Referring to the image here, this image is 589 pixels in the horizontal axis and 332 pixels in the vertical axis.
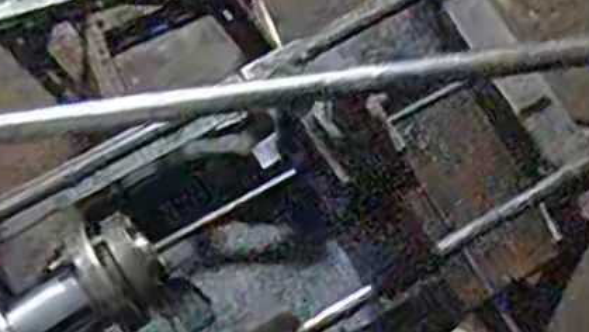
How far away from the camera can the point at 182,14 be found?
1369 mm

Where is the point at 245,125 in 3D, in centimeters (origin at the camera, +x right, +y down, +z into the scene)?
(-4.0, -3.3, 67.7)

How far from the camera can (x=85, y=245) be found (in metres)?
0.59

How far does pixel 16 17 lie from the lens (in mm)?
891

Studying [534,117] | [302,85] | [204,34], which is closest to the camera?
[302,85]

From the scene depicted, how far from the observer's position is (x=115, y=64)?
1.40 m

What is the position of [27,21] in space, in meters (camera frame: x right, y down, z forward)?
(-0.284, -0.154, 0.900)

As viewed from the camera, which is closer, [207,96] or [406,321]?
[207,96]

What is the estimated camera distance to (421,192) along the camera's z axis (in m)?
0.73

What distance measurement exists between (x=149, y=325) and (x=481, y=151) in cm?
31.3

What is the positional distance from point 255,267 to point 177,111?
28.1 centimetres

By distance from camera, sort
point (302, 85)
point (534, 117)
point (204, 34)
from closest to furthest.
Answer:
point (302, 85), point (534, 117), point (204, 34)

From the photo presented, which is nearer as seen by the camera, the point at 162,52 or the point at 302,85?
the point at 302,85

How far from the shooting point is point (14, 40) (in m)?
0.92

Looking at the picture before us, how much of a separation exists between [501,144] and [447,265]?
115 mm

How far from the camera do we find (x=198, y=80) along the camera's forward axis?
141.7 cm

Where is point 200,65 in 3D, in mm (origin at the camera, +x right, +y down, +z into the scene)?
(-158, -169, 1403)

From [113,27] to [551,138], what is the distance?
35.17 inches

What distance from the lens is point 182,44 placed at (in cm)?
139.3

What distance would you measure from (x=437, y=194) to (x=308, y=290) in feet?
0.47

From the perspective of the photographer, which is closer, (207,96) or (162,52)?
(207,96)

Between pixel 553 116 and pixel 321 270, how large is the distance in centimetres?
24.4

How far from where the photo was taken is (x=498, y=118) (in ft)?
2.31
